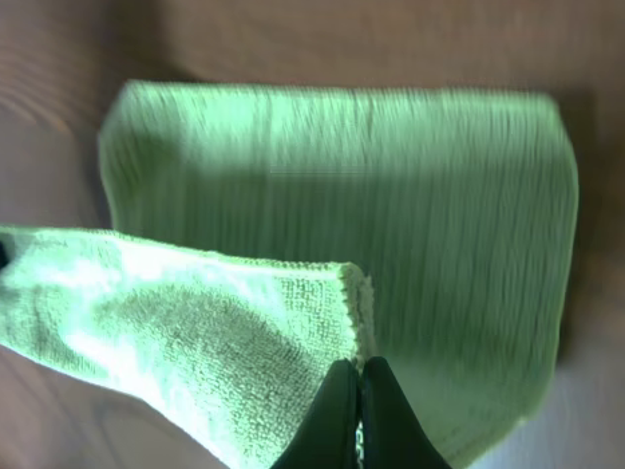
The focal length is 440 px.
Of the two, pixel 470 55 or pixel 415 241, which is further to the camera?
pixel 415 241

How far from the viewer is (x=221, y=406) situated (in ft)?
0.527

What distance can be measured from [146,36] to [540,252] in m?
0.284

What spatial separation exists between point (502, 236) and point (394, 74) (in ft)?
0.301

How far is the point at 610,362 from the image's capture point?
16.2 centimetres

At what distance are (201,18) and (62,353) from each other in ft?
0.686

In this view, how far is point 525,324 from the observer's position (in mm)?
179

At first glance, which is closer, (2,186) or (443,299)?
(443,299)

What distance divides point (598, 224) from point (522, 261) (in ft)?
0.107

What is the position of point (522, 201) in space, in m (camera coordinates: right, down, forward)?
(0.089, -0.014, 0.176)

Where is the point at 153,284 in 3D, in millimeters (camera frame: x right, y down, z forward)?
(-74, 23, 211)

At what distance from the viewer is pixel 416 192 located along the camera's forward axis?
20.3 centimetres

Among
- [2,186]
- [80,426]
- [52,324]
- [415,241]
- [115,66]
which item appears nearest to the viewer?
[415,241]

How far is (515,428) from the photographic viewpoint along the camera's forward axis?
18.5 cm

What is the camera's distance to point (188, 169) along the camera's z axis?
291mm

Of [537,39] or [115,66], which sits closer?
[537,39]

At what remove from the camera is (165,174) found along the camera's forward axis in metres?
0.303

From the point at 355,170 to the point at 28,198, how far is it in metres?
0.338

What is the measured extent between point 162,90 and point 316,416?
0.902 ft

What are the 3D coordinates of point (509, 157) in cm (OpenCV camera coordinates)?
(8.4, -3.3, 17.8)

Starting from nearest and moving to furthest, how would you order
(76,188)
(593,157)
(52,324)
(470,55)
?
(593,157)
(470,55)
(52,324)
(76,188)

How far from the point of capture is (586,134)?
0.160 m

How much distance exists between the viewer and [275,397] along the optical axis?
0.485ft
